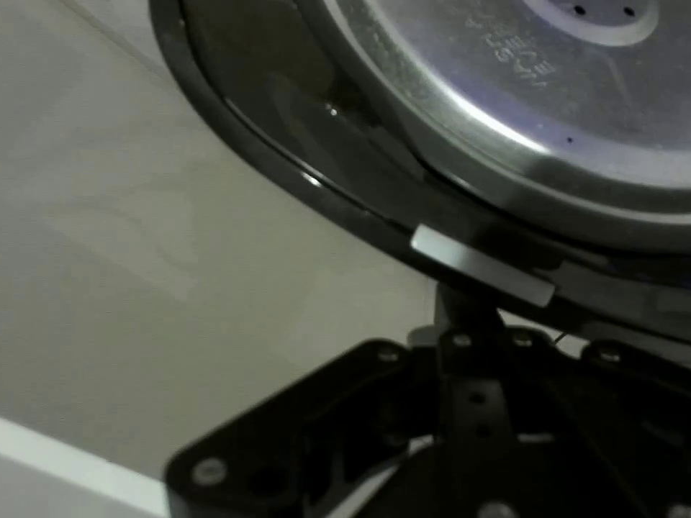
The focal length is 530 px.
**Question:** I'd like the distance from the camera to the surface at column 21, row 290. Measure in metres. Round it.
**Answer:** 0.46 m.

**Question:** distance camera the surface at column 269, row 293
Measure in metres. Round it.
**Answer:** 0.57 m.

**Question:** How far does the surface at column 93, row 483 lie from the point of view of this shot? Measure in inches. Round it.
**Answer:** 7 in.

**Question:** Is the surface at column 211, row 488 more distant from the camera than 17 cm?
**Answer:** No.

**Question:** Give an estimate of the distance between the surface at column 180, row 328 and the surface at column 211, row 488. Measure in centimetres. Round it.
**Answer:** 46 cm.

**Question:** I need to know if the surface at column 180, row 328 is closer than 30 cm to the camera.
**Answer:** No.

